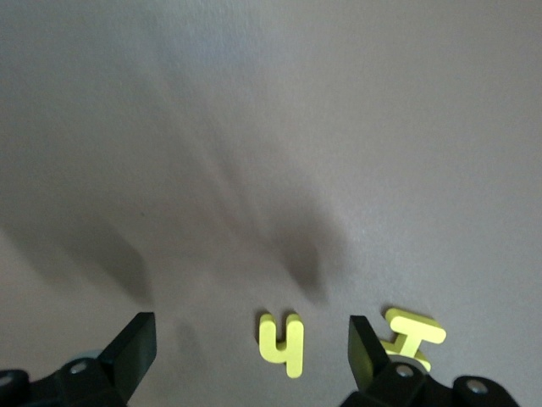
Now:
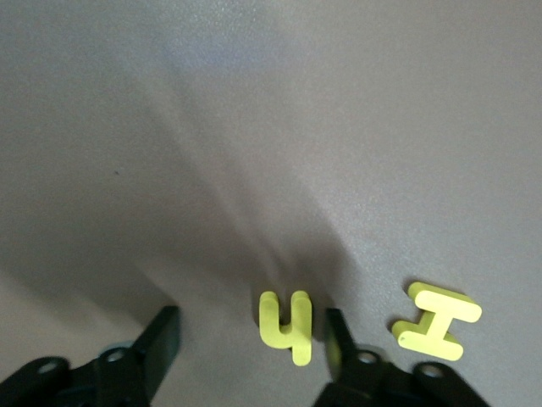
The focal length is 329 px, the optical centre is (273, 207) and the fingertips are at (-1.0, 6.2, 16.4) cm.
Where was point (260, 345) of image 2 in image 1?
[259, 359]
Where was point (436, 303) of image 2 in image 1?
[408, 327]
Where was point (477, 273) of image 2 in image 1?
[444, 302]
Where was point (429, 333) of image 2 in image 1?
[402, 352]
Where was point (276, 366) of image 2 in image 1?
[272, 378]
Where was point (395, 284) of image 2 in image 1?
[374, 309]
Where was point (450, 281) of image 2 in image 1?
[421, 308]
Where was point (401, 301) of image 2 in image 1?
[379, 324]
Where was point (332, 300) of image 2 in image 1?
[319, 322]
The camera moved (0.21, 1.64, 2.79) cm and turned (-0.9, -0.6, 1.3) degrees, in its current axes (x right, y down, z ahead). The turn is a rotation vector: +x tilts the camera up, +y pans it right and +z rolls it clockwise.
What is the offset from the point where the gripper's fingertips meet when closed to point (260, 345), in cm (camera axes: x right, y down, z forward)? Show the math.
Match in image 1: (259, 359)
Lens distortion: small
Without the rotation = (259, 359) rotated by (0.9, 0.6, -1.3) degrees = (266, 353)
Disparity in y = 353 - 345 = 8 px, too small to triangulate
Depth ≈ 15.3 cm
Right of the camera = (x - centre x) · depth / focal length = (260 - 273) · 15.3 / 329 = -0.6 cm
Down from the camera = (y - centre y) · depth / focal length = (345 - 207) · 15.3 / 329 = 6.4 cm
From the fingertips = (right, down, depth) - fingertips = (-0.6, 6.4, 15.3) - (-1.0, 6.2, 16.4) = (0.4, 0.2, -1.1) cm
If I closed now, would that point be between the fingertips? yes
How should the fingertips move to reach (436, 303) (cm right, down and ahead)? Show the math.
Match in image 1: (408, 327)
Lens distortion: small
Without the rotation = (408, 327) rotated by (0.9, 0.6, -1.3) degrees = (414, 319)
Disparity in x = 414 - 436 = -22 px
Pixels from centre = 414 - 273 = 141 px
Depth = (focal length · move right - pixels from centre · move ahead) / disparity = (329 · 0.21 - 141 · 2.79) / (-22) = (69.09 - 393.39) / (-22) = -324.3 / (-22) = 14.7 cm
Right of the camera = (x - centre x) · depth / focal length = (436 - 273) · 14.7 / 329 = 7.3 cm
Down from the camera = (y - centre y) · depth / focal length = (303 - 207) · 14.7 / 329 = 4.3 cm
From the fingertips = (right, down, depth) - fingertips = (7.3, 4.3, 14.7) - (-1.0, 6.2, 16.4) = (8.3, -1.9, -1.7) cm
If I closed now, would that point be between the fingertips? no
